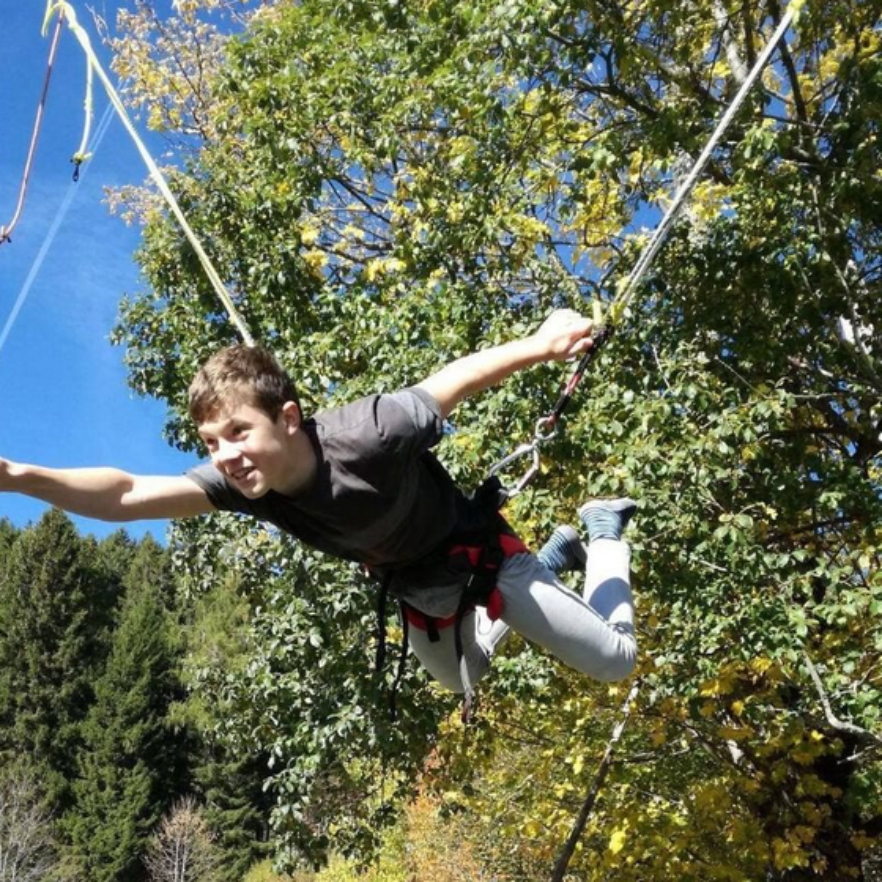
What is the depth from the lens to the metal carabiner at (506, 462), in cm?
298.0
